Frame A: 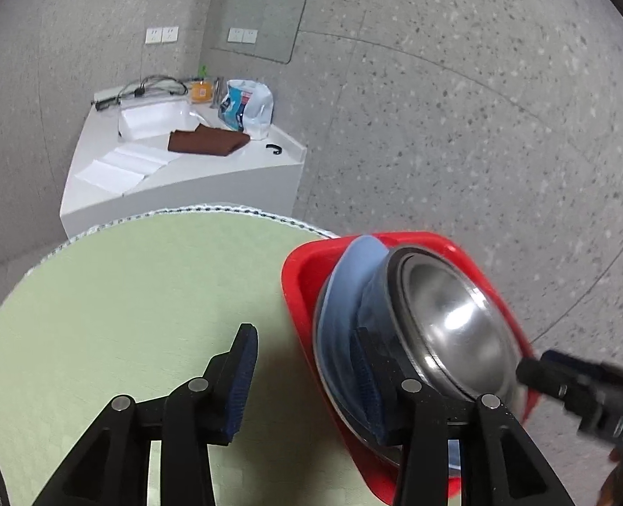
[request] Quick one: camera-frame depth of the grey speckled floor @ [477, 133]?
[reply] 28.6 cm
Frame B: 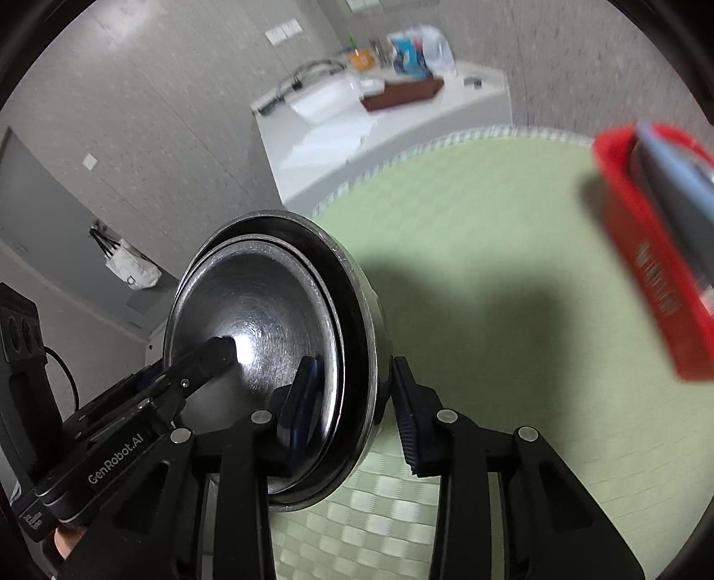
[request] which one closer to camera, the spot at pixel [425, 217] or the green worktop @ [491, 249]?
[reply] the green worktop @ [491, 249]
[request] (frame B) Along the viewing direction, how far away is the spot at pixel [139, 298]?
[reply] 150.8 cm
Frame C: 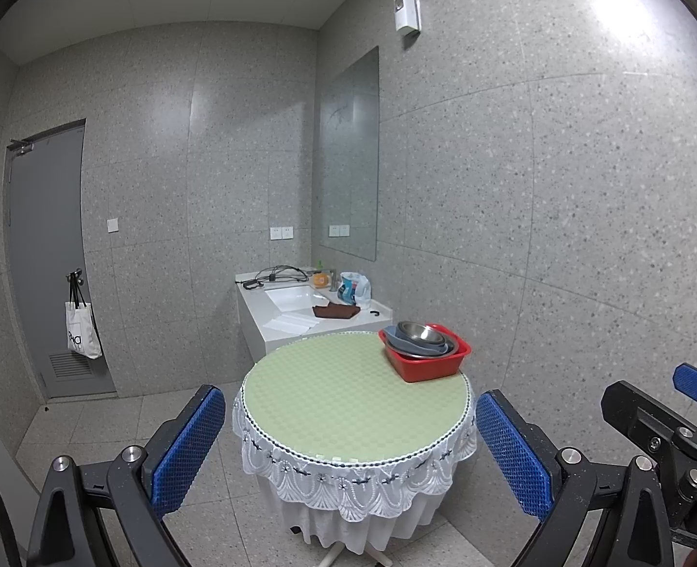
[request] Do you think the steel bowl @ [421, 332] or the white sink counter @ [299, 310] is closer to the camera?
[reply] the steel bowl
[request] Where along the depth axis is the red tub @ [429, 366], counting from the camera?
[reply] 70.4 cm
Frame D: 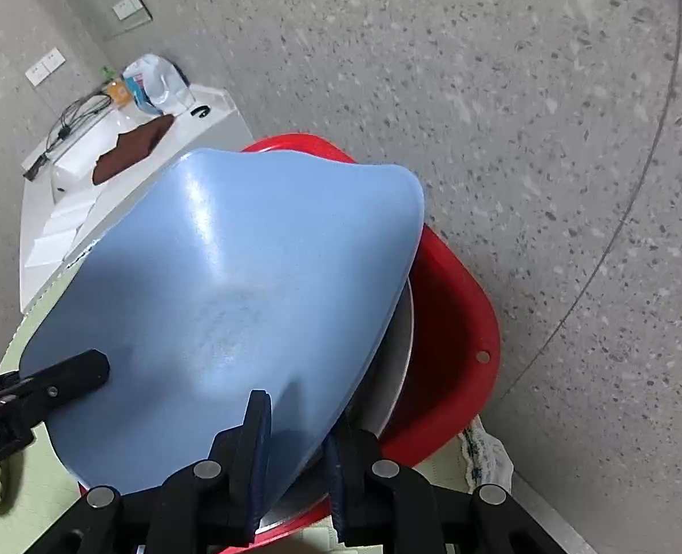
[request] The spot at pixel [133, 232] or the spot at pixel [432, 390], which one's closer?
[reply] the spot at pixel [432, 390]
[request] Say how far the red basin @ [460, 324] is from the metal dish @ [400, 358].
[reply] 2.6 cm
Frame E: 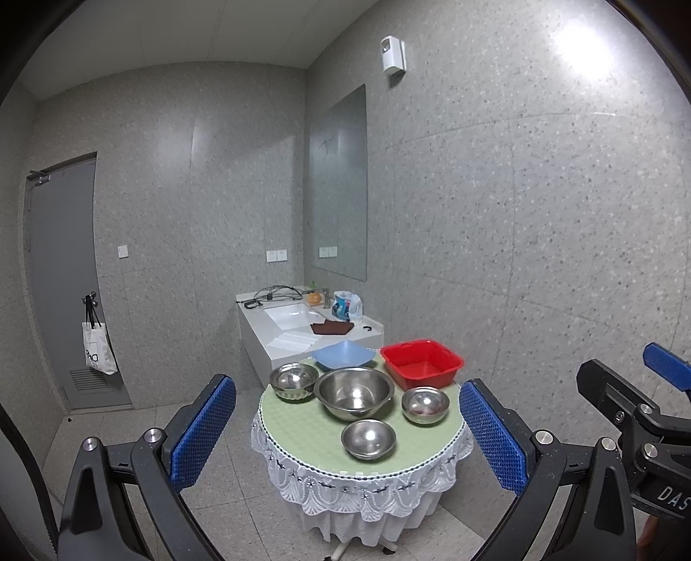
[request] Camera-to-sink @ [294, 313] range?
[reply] 152.1 cm
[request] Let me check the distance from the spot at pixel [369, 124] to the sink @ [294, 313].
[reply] 112.7 cm
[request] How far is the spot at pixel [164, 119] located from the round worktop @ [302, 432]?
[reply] 196.9 cm
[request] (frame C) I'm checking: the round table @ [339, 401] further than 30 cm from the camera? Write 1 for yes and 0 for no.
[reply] 1
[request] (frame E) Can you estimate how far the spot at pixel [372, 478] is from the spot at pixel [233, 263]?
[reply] 157.8 cm
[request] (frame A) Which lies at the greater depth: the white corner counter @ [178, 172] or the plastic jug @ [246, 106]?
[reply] the plastic jug
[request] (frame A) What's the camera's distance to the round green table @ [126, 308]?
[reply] 21.1 cm
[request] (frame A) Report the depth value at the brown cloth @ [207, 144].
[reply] 58.4 cm
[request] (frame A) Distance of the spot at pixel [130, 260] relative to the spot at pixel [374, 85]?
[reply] 43.7 cm
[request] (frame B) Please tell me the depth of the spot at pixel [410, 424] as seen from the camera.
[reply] 7.5 cm
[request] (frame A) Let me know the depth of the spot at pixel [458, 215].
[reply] 35.1 cm
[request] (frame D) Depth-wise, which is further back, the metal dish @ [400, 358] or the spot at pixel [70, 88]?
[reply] the spot at pixel [70, 88]
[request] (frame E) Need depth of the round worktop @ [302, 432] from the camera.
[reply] 55.3 cm
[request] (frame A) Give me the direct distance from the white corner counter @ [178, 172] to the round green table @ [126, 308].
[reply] 37.5 cm
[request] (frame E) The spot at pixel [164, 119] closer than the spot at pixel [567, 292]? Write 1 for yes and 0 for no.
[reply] 0
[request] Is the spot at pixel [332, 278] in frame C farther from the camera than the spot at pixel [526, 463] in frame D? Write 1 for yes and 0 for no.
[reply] 1
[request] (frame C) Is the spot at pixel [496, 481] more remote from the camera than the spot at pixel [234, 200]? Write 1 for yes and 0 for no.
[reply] 0
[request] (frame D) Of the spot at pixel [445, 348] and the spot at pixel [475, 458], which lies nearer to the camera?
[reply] the spot at pixel [445, 348]
